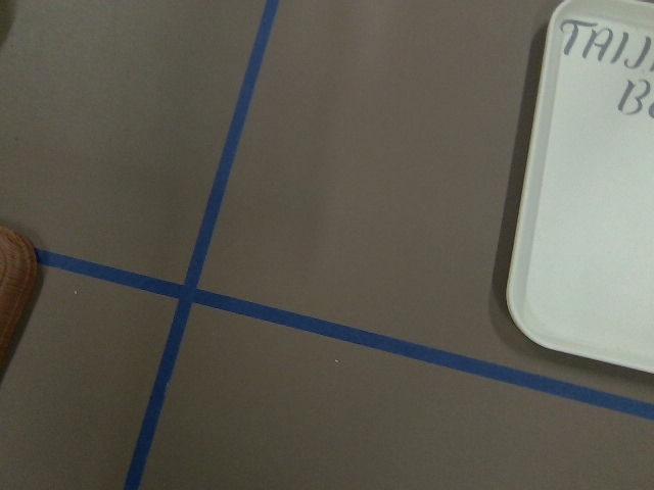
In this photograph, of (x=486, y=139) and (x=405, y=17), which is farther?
(x=405, y=17)

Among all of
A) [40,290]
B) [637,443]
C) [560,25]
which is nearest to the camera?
[637,443]

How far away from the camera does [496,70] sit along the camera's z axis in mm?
360

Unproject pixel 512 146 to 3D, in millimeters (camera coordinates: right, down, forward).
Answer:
(135, -74, 348)

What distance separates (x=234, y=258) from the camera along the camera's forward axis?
33.9 cm

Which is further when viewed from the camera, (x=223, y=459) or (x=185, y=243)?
(x=185, y=243)

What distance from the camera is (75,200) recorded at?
352mm

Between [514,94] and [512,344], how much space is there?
0.185m

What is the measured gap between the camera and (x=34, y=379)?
0.326 meters

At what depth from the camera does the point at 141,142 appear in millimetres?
359

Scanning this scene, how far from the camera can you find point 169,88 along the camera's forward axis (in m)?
0.368

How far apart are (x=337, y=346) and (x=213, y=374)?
87 millimetres

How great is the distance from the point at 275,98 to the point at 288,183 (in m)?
0.069

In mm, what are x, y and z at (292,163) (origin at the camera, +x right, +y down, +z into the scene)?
(-26, -62, 352)

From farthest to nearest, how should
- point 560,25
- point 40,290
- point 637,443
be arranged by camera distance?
point 560,25
point 40,290
point 637,443

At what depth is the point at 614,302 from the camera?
0.321 metres

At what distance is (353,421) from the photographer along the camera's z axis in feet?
1.032

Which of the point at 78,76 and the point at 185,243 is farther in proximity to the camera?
the point at 78,76

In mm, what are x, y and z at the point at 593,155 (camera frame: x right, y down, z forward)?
(192, -67, 343)

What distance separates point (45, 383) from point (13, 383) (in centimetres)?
2.3

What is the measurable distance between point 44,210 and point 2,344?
0.098m

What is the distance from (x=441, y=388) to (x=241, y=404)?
13.4 centimetres

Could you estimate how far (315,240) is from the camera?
0.340m
